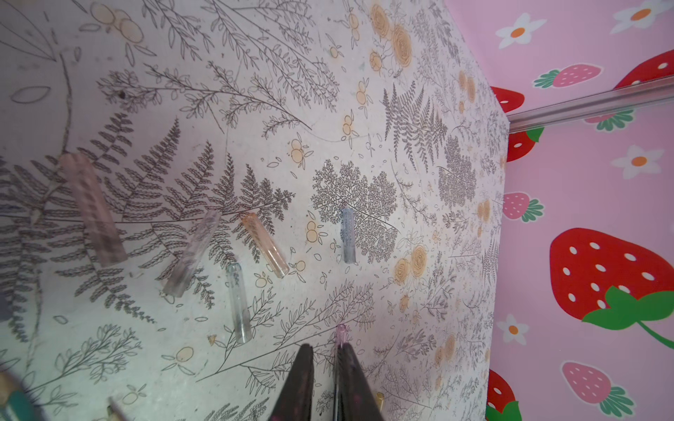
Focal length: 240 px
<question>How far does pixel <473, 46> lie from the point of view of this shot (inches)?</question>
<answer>16.1 inches</answer>
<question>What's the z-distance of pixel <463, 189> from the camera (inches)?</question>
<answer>15.1 inches</answer>
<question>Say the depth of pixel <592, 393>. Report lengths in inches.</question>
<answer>17.5 inches</answer>
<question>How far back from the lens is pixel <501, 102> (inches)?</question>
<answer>21.3 inches</answer>
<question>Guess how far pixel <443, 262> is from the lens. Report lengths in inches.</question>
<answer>13.5 inches</answer>
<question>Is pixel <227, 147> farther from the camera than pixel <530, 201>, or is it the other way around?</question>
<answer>pixel <530, 201></answer>
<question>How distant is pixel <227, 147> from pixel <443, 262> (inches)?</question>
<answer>12.6 inches</answer>
